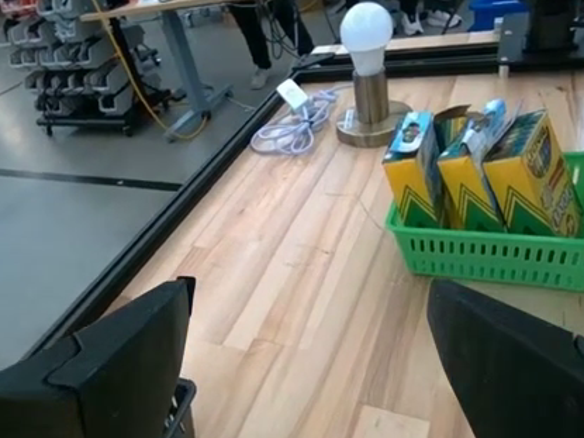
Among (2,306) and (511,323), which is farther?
(2,306)

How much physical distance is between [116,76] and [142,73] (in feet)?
1.023

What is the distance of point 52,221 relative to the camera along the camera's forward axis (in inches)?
88.44

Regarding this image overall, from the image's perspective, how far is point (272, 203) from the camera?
0.504 meters

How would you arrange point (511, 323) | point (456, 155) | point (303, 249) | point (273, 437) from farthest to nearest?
point (303, 249), point (456, 155), point (273, 437), point (511, 323)

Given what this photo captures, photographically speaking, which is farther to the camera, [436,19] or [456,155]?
[436,19]

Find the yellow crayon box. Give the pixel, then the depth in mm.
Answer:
(535, 171), 319 mm

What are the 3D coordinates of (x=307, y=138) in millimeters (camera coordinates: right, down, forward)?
(19, -103, 591)

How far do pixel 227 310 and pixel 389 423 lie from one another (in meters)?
0.164

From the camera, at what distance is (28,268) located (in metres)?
1.960

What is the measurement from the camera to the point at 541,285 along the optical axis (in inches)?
13.29

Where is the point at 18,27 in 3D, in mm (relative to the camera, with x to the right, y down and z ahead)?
(-1716, -1202, 2768)

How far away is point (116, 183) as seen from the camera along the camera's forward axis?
7.956 ft

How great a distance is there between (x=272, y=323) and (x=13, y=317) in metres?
1.750

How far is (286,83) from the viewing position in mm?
636

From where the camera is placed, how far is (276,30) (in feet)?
10.140

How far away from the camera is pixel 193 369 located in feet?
1.126

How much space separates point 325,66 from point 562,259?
543 millimetres
